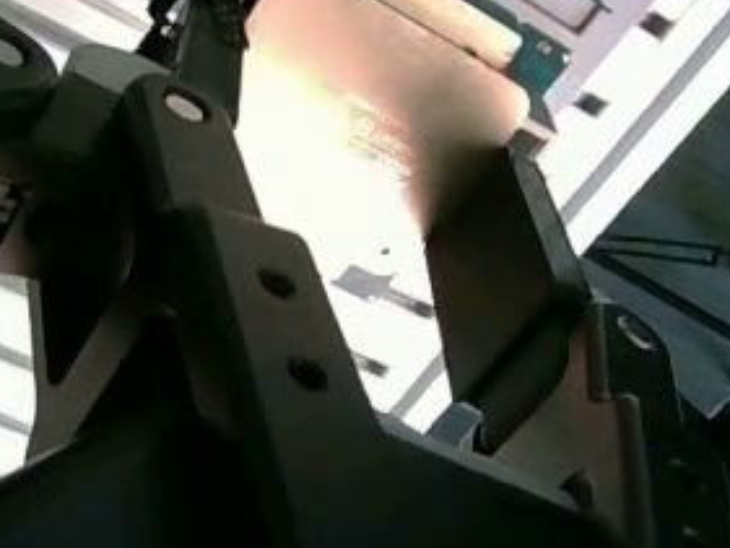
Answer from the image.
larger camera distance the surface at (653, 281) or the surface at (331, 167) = surface at (653, 281)
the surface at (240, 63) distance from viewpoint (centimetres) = 13
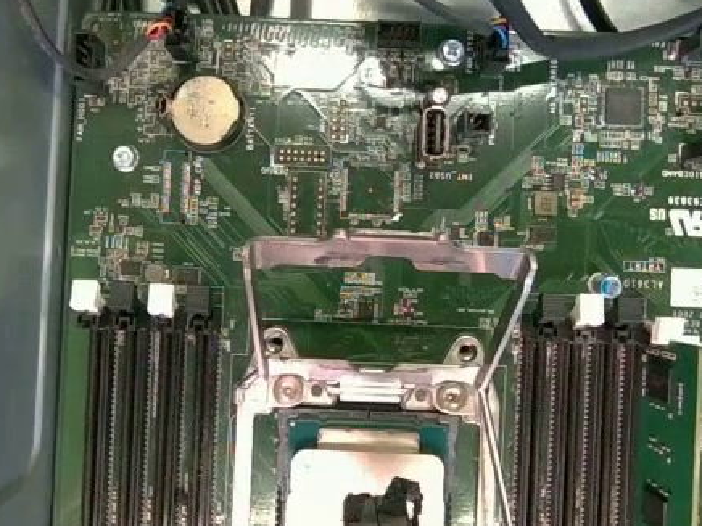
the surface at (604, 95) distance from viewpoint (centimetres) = 19
